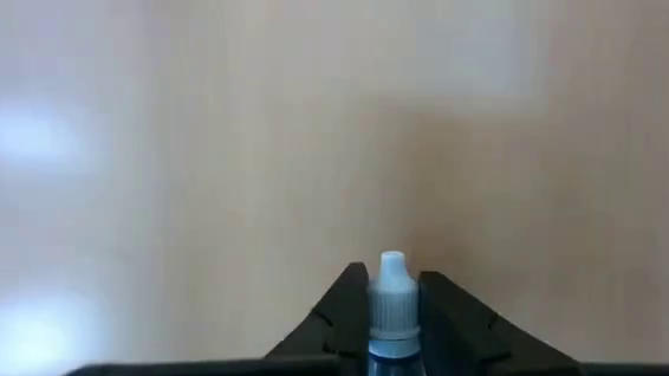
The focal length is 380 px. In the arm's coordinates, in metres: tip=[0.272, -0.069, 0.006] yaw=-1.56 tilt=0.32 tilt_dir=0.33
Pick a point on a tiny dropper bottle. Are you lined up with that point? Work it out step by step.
Tiny dropper bottle: pixel (393, 310)
Where the gripper would land: (398, 283)
Error right in the picture ≈ 0.000 m
Error up in the picture ≈ -0.001 m
Picture right, in the arm's axes = (cos(yaw), sin(yaw)) = (cos(-1.56), sin(-1.56)) = (0.011, -1.000)
Picture up, in the arm's axes = (-sin(yaw), cos(yaw)) = (1.000, 0.011)
Move = error right * picture right + error up * picture up = 0.000 * (0.011, -1.000) + (-0.001) * (1.000, 0.011) = (-0.001, 0.000) m
New position = tip + move = (0.272, -0.069) + (-0.001, 0.000) = (0.271, -0.069) m
Length of the move = sqrt((-0.001)^2 + 0.000^2) = 0.001 m
Lined up (within 0.02 m)? 0.001 < 0.02, so yes
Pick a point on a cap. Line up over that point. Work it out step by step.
Cap: pixel (393, 347)
Where the gripper would land: (398, 283)
Error right in the picture ≈ 0.000 m
Error up in the picture ≈ -0.010 m
Picture right, in the arm's axes = (cos(yaw), sin(yaw)) = (cos(-1.56), sin(-1.56)) = (0.011, -1.000)
Picture up, in the arm's axes = (-sin(yaw), cos(yaw)) = (1.000, 0.011)
Move = error right * picture right + error up * picture up = 0.000 * (0.011, -1.000) + (-0.010) * (1.000, 0.011) = (-0.010, 0.000) m
New position = tip + move = (0.272, -0.069) + (-0.010, 0.000) = (0.262, -0.069) m
Length of the move = sqrt((-0.010)^2 + 0.000^2) = 0.010 m
Lined up before moving (within 0.02 m)? 0.010 < 0.02, so yes
